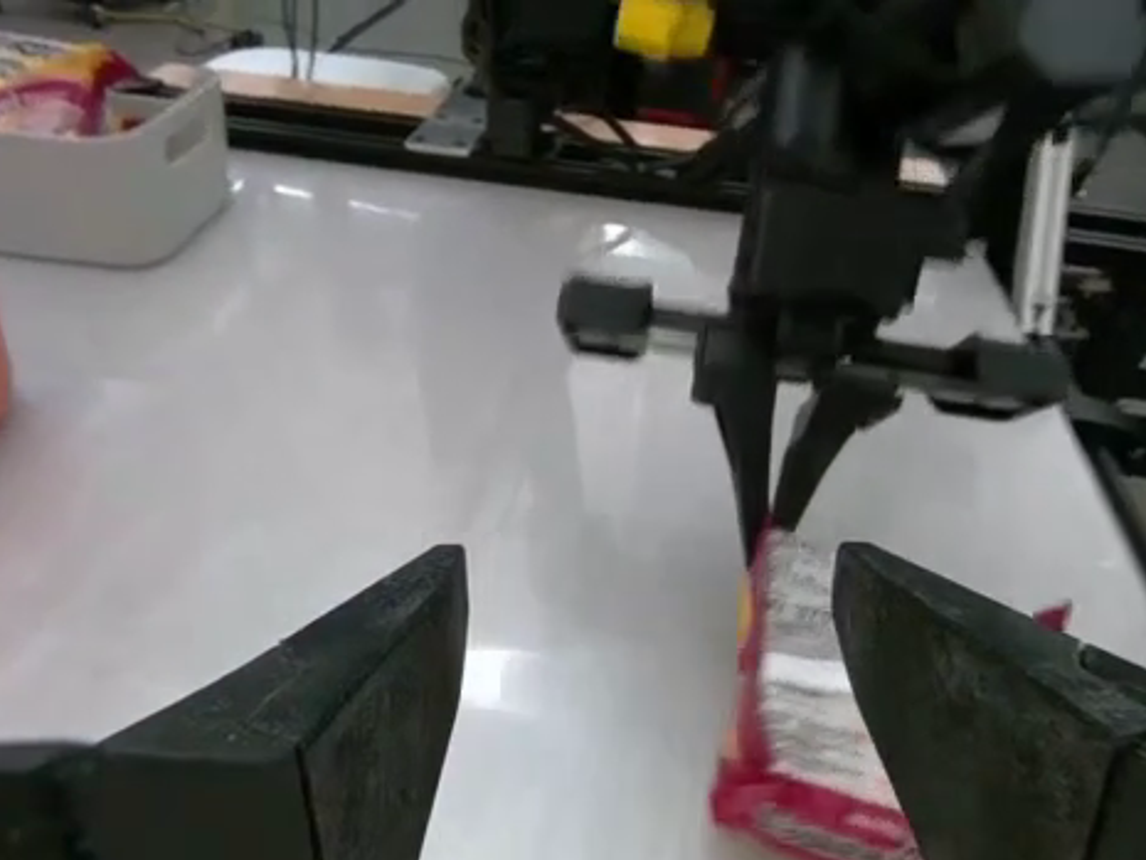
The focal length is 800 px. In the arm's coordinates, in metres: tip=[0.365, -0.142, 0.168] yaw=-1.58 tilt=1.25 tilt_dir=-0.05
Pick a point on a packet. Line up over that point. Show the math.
Packet: pixel (814, 725)
Spot straight below the gripper: below the image
Error right in the image ≈ 0.069 m
Error up in the image ≈ 0.059 m
Image right, in the arm's axes = (cos(yaw), sin(yaw)) = (cos(-1.58), sin(-1.58)) = (-0.009, -1.000)
Image up, in the arm's axes = (-sin(yaw), cos(yaw)) = (1.000, -0.009)
Move = error right · image right + error up · image up = 0.069 · (-0.009, -1.000) + 0.059 · (1.000, -0.009) = (0.058, -0.070) m
Target = tip + move = (0.365, -0.142) + (0.058, -0.070) = (0.423, -0.212) m
Length of the move = √(0.058² + (-0.070)²) = 0.091 m
Already lined up (within 0.02 m)? 0.091 ≥ 0.02, so no
